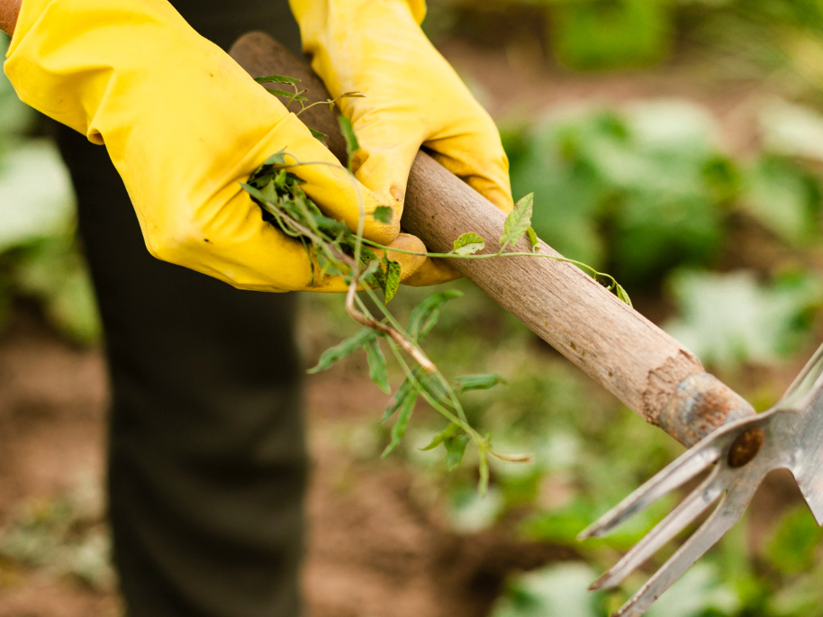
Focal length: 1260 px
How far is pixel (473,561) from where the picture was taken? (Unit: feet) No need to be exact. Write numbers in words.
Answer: five feet
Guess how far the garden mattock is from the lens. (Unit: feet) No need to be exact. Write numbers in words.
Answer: two feet
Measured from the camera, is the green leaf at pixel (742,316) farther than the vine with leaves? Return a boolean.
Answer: true
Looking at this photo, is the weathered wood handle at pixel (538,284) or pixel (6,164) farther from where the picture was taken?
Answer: pixel (6,164)
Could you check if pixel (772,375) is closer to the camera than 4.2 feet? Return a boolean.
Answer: false
